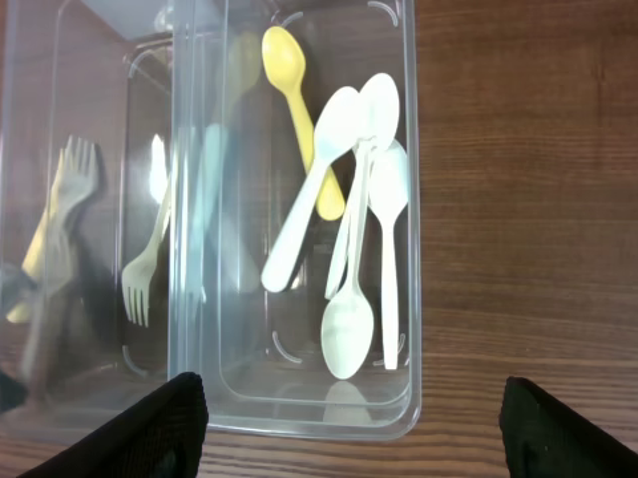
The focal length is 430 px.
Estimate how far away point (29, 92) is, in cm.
30.9
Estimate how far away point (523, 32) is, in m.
0.313
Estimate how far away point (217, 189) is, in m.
0.352
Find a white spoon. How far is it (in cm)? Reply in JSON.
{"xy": [339, 126], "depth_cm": 31.0}
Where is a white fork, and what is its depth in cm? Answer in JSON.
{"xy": [138, 271], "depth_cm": 34.2}
